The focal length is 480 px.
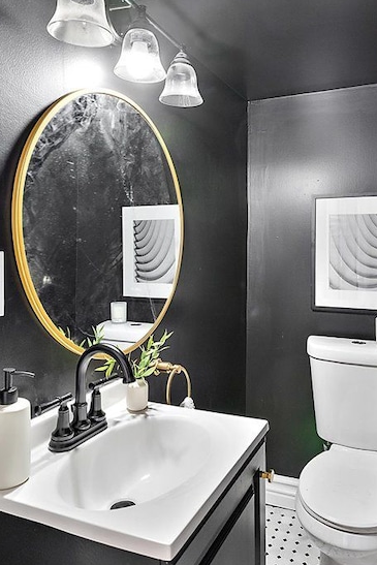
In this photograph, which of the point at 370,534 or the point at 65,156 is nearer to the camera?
the point at 65,156

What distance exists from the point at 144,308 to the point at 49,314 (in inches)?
16.3

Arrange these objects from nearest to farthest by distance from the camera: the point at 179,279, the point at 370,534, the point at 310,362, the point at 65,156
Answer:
the point at 65,156 → the point at 370,534 → the point at 179,279 → the point at 310,362

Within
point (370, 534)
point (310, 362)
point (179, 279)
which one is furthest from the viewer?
point (310, 362)

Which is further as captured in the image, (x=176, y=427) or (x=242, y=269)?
(x=242, y=269)

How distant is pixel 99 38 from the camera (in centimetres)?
114

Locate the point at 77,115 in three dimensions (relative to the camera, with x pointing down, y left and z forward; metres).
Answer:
(-0.44, 0.29, 1.26)

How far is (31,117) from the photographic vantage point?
115 cm

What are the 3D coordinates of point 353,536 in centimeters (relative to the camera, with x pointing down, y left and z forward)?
(76, -50, 146)

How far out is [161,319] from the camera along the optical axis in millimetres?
1673

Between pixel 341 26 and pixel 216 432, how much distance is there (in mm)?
1419

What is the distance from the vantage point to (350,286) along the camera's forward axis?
221cm

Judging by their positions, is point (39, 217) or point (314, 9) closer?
point (39, 217)

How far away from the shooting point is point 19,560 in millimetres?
954

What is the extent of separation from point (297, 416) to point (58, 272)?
5.25ft

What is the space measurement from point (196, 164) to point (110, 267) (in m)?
0.72

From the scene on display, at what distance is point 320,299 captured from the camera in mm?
2283

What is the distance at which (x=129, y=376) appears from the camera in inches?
45.3

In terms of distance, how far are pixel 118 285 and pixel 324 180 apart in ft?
4.21

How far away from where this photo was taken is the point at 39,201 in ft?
3.81

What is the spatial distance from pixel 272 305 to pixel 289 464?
2.59ft

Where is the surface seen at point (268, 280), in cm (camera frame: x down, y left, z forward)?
(-1, -41, 243)

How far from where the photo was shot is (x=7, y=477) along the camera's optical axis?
97cm
